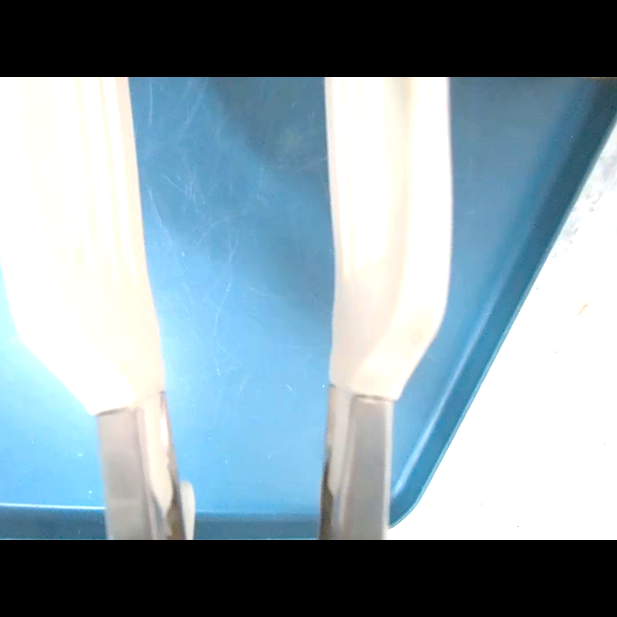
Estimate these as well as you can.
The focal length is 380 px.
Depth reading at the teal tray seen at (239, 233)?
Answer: Estimated at 15.0 centimetres.
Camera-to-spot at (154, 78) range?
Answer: Around 12.0 centimetres.
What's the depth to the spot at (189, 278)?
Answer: Roughly 15.0 centimetres.
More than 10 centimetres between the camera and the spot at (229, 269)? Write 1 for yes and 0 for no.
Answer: 1
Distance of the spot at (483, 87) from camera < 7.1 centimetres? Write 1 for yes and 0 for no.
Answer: 0
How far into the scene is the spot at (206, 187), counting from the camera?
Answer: Its depth is about 13.9 centimetres.
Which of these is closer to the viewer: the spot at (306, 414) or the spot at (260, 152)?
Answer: Closer: the spot at (260, 152)
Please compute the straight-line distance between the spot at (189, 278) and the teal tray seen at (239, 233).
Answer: About 2.7 centimetres apart.
